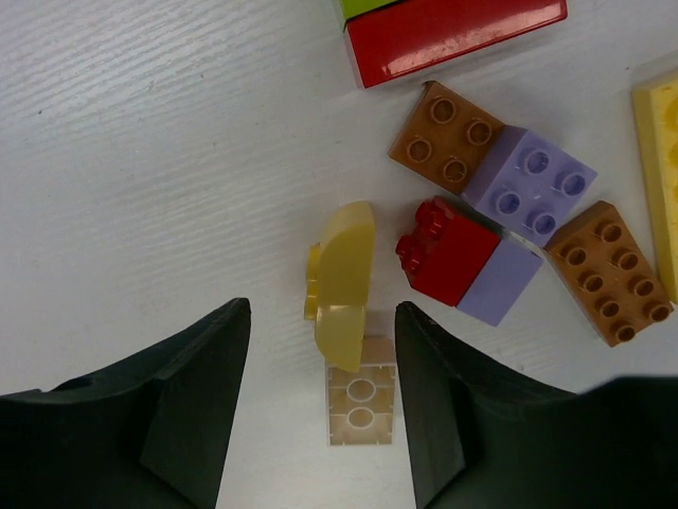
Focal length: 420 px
Looking at the picture, what's the actual width of the lilac brick at (528, 185)?
Options: 12 cm | 2 cm | 6 cm | 3 cm
Answer: 3 cm
How far would I have to move to get from the yellow brick at (655, 98) to the lilac brick at (528, 185) in a straight line? No need to be exact.
Answer: 6 cm
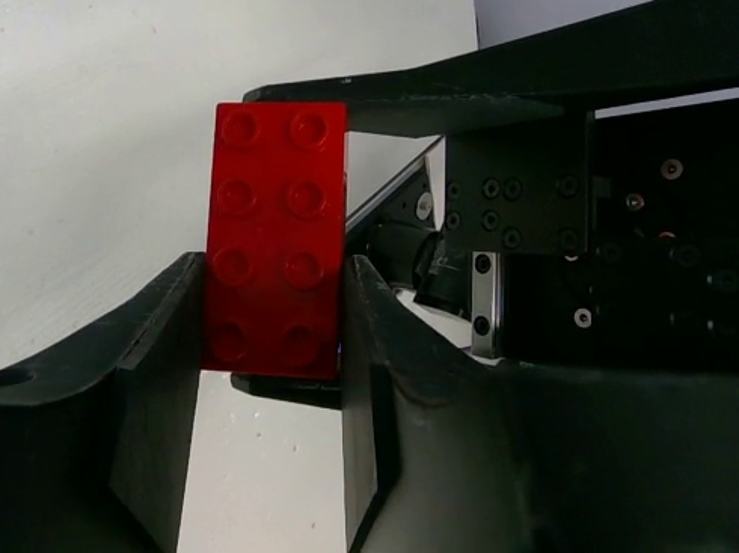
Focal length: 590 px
Looking at the picture, what's the actual width of the red lego at (275, 228)?
Options: 5 cm | 3 cm | 10 cm
Answer: 3 cm
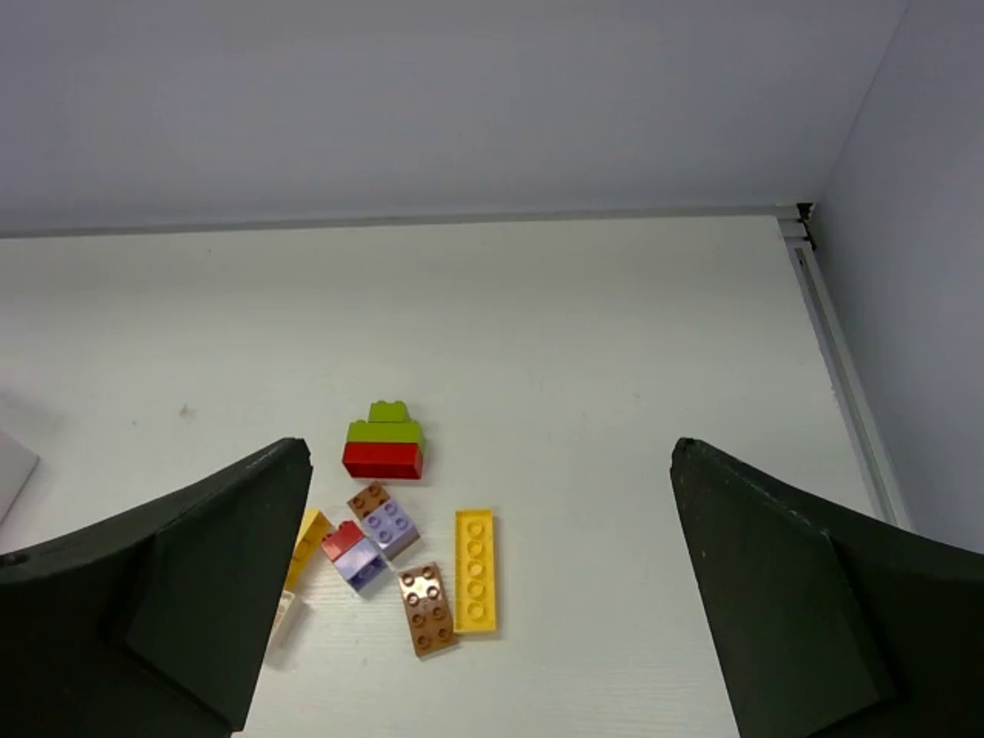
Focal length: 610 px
Looking at the picture, what's the actual width of the yellow brick at (472, 523)?
Options: 1 cm | 3 cm | 2 cm
Answer: 3 cm
